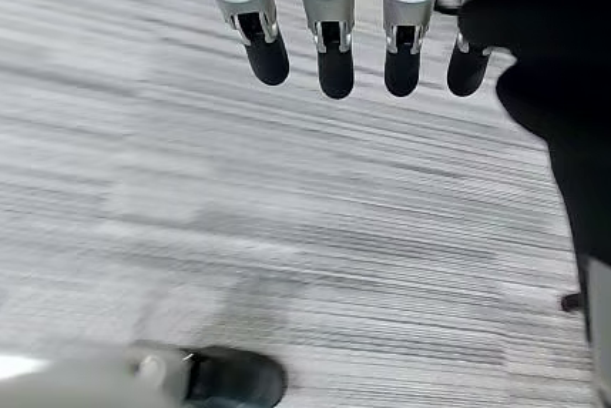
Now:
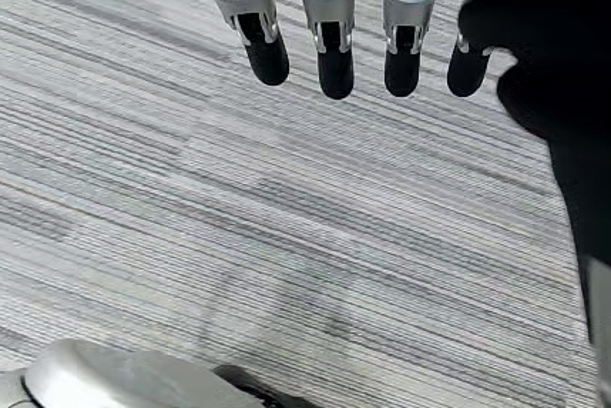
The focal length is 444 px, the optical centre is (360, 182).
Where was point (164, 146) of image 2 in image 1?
[85, 196]
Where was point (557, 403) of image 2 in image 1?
[498, 354]
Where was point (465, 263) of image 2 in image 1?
[403, 251]
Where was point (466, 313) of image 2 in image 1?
[412, 296]
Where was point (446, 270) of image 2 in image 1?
[388, 261]
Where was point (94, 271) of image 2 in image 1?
[37, 342]
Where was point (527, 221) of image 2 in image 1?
[450, 203]
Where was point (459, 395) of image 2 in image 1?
[419, 370]
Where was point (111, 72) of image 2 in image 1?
[6, 127]
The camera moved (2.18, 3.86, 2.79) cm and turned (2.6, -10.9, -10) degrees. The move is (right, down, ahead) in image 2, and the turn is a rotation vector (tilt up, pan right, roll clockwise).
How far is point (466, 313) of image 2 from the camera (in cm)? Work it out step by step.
In image 1: (412, 296)
Lens distortion: small
Without the rotation = (412, 296) rotated by (-2.6, 10.9, 10) degrees = (478, 338)
Disparity in y = 338 − 313 = 25 px
Pixels from centre = 338 − 182 = 156 px
Depth = (focal length × move down − pixels from centre × move ahead) ÷ disparity = (444 × 3.86 − 156 × 2.79) ÷ 25 = (1713.84 − 435.24) ÷ 25 = 1278.6 ÷ 25 = 51.1 cm
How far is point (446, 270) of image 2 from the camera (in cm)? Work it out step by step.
In image 1: (388, 261)
Lens distortion: small
Without the rotation = (388, 261) rotated by (-2.6, 10.9, 10) degrees = (458, 296)
Disparity in y = 296 − 270 = 26 px
Pixels from centre = 296 − 182 = 114 px
Depth = (focal length × move down − pixels from centre × move ahead) ÷ disparity = (444 × 3.86 − 114 × 2.79) ÷ 26 = (1713.84 − 318.06) ÷ 26 = 1395.78 ÷ 26 = 53.7 cm
